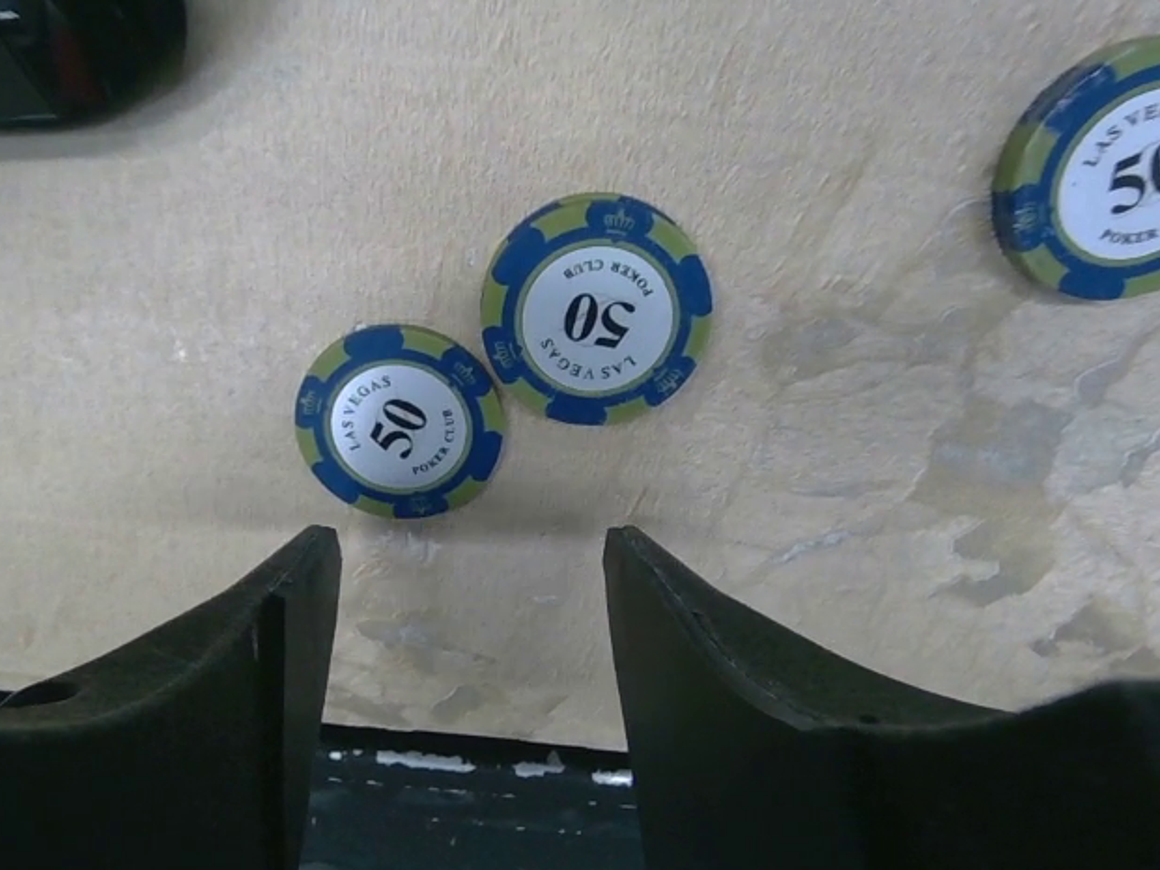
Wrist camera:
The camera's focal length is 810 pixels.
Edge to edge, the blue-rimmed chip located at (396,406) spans 4.0 cm.
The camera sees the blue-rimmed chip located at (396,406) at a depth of 15.4 cm.
